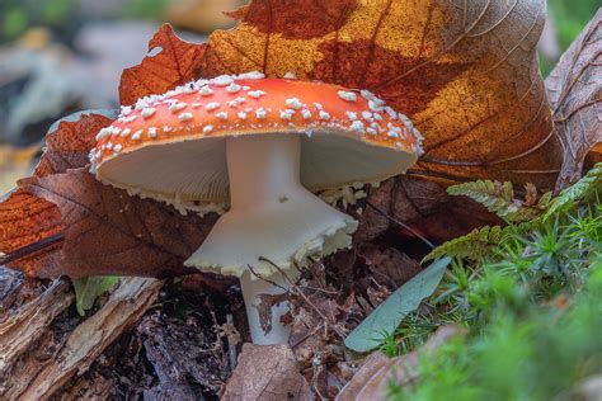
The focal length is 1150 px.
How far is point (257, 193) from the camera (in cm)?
36.6
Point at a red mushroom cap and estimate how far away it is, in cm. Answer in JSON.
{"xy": [250, 117], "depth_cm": 32.1}
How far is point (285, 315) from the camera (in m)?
0.369
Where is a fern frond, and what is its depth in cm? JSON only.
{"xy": [501, 199], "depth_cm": 34.5}
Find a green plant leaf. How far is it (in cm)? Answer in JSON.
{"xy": [396, 307], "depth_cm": 33.1}
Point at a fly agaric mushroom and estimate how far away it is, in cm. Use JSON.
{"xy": [258, 169], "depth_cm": 36.3}
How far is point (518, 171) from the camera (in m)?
0.389
